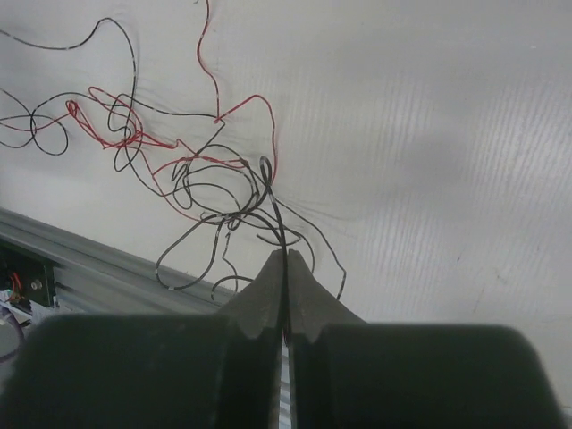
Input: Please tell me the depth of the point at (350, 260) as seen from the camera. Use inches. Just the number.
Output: 11
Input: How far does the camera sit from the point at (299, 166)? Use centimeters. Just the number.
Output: 28
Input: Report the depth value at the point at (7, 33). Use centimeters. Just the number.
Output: 38
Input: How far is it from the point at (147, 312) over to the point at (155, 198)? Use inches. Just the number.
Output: 5
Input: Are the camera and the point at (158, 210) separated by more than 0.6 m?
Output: no
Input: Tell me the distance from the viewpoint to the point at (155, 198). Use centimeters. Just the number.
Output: 35
